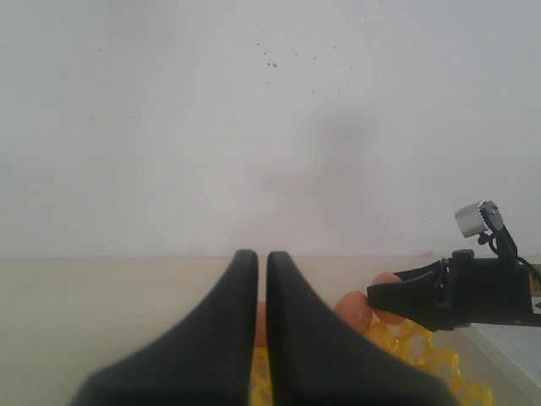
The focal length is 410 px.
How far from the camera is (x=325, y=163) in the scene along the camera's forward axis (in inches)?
26.88

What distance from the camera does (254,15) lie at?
0.61m

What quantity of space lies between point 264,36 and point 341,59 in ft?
0.40

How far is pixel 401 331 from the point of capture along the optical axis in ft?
1.51

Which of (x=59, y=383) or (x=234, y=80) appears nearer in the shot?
(x=59, y=383)

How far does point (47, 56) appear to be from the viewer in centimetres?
59.7

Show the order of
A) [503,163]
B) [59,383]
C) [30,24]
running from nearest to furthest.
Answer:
[59,383], [30,24], [503,163]

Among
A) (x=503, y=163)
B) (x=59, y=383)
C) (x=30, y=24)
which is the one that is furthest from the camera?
(x=503, y=163)

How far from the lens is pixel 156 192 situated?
26.32 inches

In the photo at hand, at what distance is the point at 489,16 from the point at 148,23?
50.6 centimetres

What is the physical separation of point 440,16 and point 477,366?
0.48 meters

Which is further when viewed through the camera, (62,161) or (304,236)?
(304,236)

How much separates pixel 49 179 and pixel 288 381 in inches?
26.95

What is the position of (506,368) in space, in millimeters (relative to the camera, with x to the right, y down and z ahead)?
(262, 203, 463)

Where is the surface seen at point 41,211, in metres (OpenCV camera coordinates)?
(-0.357, 0.042, 0.661)

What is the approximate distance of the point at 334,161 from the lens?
2.240ft

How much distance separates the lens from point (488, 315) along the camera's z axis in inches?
13.27

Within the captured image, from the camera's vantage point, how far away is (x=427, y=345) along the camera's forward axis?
452mm

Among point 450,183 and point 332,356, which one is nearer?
point 332,356

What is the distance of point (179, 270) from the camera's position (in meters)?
0.67

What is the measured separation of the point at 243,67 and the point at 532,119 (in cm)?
48.1

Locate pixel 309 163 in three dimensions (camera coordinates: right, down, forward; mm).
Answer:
(67, -34, 680)

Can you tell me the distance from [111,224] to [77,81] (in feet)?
0.74
